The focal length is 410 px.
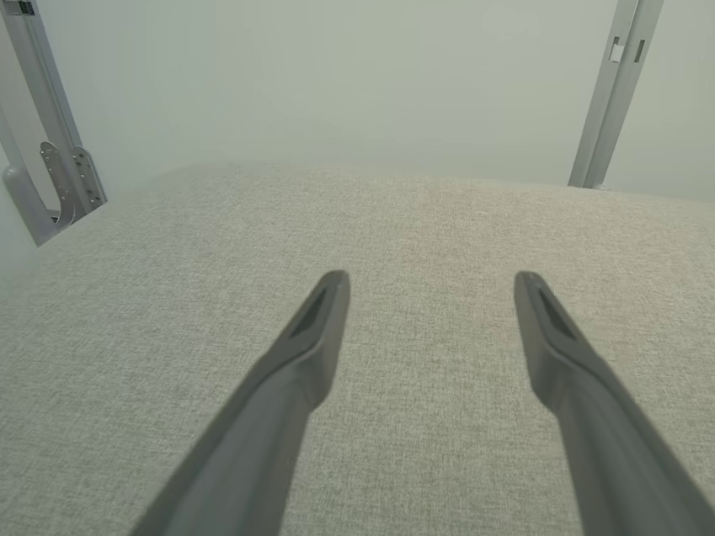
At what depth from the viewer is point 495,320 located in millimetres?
239

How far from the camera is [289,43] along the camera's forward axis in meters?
0.640

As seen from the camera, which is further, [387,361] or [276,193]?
[276,193]

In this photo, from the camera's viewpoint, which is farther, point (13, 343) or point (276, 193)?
point (276, 193)

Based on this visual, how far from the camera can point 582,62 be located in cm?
59.4

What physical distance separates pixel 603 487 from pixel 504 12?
0.673 m

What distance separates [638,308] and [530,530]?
162mm

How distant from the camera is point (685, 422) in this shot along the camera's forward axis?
0.593ft

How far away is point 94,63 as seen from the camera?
699mm

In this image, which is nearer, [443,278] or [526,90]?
[443,278]

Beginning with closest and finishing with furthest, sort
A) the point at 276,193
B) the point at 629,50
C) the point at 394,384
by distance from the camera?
the point at 394,384 → the point at 276,193 → the point at 629,50

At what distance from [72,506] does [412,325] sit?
170 mm

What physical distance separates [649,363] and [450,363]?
0.113m

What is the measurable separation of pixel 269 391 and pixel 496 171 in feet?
2.427

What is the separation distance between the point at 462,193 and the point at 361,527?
0.294 meters

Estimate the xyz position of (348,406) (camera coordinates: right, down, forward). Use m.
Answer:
(-0.004, 0.067, 0.201)

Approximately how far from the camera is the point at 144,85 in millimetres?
711

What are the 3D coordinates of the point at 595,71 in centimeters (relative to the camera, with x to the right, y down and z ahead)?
(37.5, -31.3, 59.9)

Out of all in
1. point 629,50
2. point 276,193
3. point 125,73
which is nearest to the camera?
point 276,193

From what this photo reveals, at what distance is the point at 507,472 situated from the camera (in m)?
0.172

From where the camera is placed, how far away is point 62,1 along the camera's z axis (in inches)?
25.34

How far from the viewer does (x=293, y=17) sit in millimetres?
617

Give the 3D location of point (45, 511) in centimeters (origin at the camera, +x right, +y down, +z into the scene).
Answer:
(-12.3, 9.6, 17.6)
